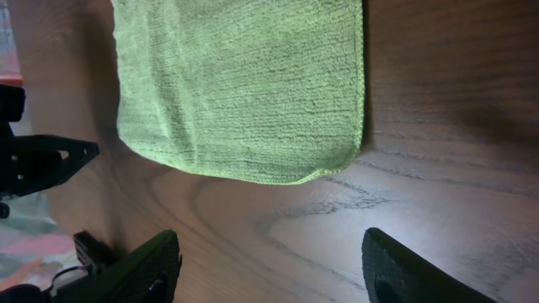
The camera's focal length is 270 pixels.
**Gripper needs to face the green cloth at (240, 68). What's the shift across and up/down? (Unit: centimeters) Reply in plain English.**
You'd go 1.9 centimeters to the left and 4.4 centimeters up.

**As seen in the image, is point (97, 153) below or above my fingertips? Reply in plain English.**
In the image, point (97, 153) is above the fingertips.

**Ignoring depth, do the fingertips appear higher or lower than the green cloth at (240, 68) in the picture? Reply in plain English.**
The fingertips are lower in the picture.

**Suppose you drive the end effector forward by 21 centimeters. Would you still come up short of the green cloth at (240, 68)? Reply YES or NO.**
NO

